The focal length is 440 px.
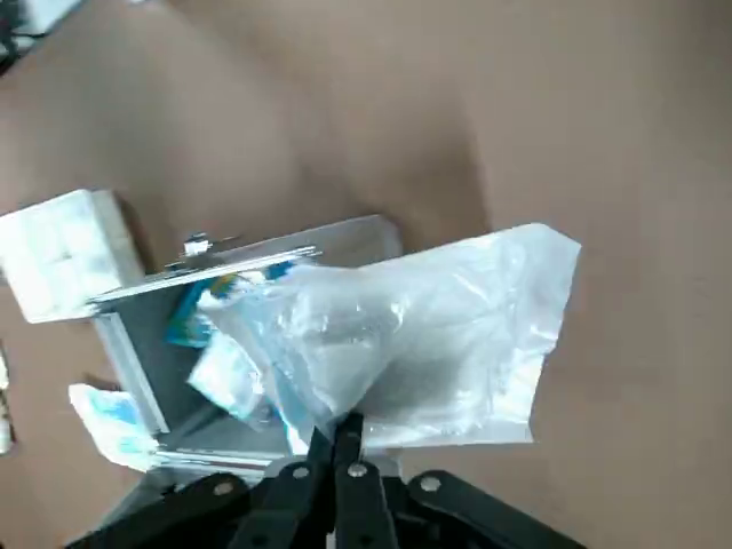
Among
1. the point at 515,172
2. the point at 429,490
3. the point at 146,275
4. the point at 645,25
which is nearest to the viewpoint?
the point at 429,490

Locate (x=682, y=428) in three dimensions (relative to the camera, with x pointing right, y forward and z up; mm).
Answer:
(229, 320, -111)

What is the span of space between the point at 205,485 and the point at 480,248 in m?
0.101

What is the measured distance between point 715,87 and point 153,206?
0.489 metres

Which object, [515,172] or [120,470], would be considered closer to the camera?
[515,172]

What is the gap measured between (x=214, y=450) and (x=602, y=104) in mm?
401

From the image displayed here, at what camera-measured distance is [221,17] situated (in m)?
0.373

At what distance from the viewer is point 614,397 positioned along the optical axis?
333mm

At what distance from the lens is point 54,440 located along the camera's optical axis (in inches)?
30.90

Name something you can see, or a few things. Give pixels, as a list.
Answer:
- clear plastic packet (435, 344)

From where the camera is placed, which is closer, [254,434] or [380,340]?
[380,340]

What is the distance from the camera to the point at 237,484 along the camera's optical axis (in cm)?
10.6

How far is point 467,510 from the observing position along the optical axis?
93 mm

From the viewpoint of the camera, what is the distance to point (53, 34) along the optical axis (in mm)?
465

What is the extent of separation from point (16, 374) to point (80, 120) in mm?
526

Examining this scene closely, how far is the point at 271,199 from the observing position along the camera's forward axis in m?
0.410

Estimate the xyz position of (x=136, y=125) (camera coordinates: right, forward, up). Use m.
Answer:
(-0.238, 0.454, 0.156)

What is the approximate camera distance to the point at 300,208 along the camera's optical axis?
0.399 m
